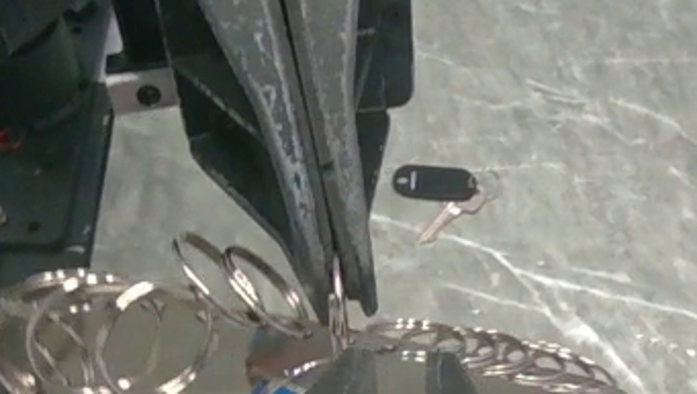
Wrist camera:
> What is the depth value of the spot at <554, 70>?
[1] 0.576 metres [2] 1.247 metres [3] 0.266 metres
1
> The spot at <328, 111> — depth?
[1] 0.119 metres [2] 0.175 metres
2
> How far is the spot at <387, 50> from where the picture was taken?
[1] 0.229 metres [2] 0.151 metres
1
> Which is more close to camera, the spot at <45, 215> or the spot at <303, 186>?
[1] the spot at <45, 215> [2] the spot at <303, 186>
2
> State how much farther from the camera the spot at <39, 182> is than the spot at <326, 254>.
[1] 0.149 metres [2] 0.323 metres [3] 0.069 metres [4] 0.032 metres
2
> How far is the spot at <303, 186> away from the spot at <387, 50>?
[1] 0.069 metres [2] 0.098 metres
1
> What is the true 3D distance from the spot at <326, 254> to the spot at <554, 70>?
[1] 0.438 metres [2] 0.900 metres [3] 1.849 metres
1
